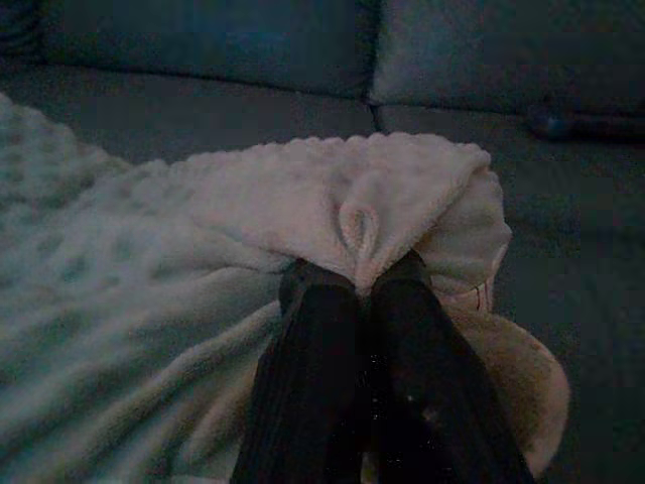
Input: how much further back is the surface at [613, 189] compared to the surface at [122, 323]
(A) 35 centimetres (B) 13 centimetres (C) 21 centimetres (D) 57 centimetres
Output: A
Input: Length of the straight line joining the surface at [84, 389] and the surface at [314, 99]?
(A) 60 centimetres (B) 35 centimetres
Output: A
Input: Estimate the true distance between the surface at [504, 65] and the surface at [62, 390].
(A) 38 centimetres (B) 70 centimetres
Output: B
